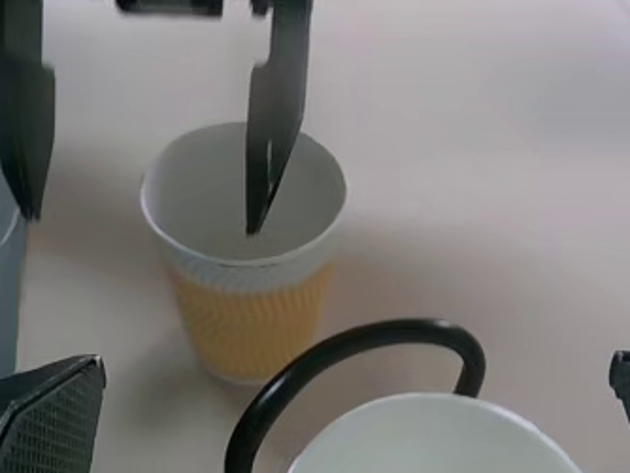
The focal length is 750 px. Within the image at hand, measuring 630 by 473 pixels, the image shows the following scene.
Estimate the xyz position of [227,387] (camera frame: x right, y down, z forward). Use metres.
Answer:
(-0.036, 0.062, 0.299)

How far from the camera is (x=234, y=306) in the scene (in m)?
0.25

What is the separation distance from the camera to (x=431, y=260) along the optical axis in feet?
1.15

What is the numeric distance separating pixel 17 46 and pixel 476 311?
211 mm

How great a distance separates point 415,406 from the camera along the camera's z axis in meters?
0.18

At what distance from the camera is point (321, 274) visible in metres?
0.26

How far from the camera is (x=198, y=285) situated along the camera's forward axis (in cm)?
25.0

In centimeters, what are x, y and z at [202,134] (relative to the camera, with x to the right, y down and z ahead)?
(-4.1, -3.7, 27.4)

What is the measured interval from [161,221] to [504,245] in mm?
176

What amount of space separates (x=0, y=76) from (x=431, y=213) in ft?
0.70

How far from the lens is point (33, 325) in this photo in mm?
318

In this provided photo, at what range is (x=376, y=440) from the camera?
0.18 metres

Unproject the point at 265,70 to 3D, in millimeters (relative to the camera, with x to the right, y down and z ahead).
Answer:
(-16, -52, 239)

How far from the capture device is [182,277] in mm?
252

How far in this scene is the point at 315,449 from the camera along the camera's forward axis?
0.17 m
